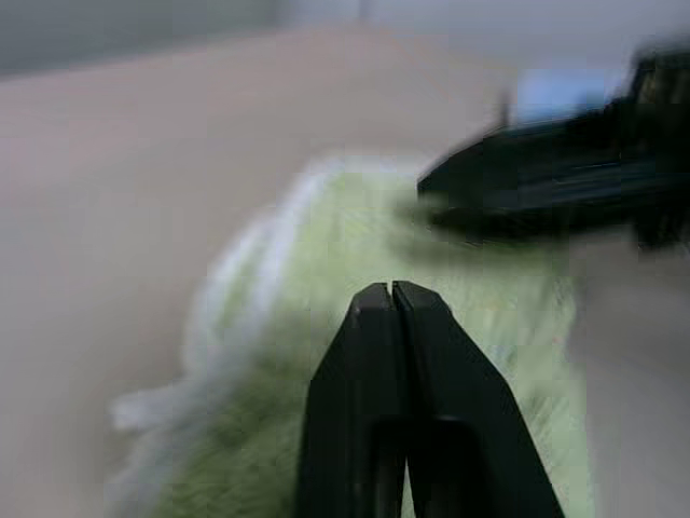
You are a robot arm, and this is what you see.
**Question:** the spot at pixel (496, 217) or the spot at pixel (359, 354) nearer to camera
Tell me briefly.
**Answer:** Going with the spot at pixel (359, 354).

**Question:** How far is the spot at pixel (424, 328) from me, looking through this camera? No need to be exact. Tell me briefly.
**Answer:** Approximately 3 inches.

**Question:** Is the spot at pixel (449, 375) less than 6 inches out from the lens? (Y/N)
**Answer:** Y

**Question:** closer one? the spot at pixel (543, 188) / the spot at pixel (470, 384)
Tell me briefly.
**Answer:** The spot at pixel (470, 384) is closer to the camera.

**Question:** How much distance lies between the spot at pixel (470, 384) and the spot at pixel (543, 188), point to point? No need to be exact. Tell me briefly.
**Answer:** 3 inches

